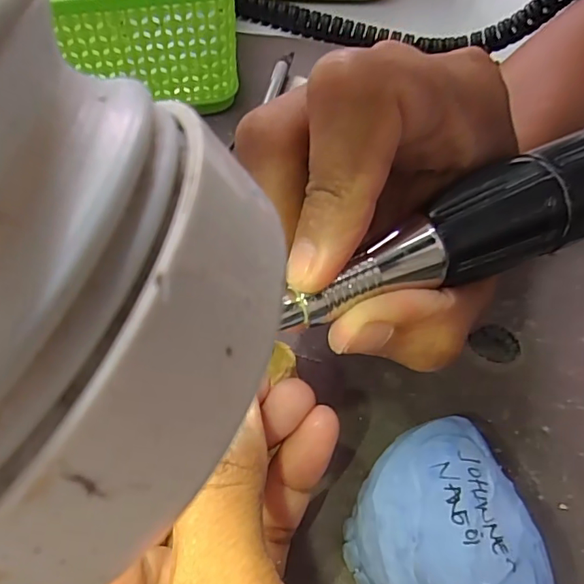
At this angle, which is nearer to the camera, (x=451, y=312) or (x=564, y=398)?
(x=451, y=312)

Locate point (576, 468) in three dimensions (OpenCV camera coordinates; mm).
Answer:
(96, 62, 175)

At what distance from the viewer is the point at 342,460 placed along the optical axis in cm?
17.0

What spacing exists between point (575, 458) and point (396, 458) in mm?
75

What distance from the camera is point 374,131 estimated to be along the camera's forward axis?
10.6 centimetres

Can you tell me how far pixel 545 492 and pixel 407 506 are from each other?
0.064 meters

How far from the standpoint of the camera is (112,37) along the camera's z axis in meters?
0.250

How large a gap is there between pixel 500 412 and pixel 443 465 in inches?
2.24

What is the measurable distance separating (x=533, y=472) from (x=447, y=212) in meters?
0.104

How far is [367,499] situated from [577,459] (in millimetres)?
85

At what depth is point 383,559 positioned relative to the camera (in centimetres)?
12.9

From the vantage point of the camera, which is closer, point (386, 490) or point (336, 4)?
point (386, 490)

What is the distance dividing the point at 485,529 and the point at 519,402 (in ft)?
0.231

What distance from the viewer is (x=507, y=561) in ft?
0.417

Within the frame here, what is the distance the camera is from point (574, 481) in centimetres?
17.2

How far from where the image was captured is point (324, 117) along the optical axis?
0.107m

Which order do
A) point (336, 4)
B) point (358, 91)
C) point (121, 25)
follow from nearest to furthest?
point (358, 91) → point (121, 25) → point (336, 4)

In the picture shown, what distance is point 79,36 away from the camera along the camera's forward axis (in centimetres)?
24.6

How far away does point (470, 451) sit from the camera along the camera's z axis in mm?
146

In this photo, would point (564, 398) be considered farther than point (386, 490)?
Yes

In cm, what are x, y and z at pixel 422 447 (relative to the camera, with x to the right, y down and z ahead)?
(3.8, 4.7, 14.7)

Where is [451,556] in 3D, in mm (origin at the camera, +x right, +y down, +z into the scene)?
(41, 69, 125)

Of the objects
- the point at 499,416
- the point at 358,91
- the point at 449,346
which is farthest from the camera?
the point at 499,416
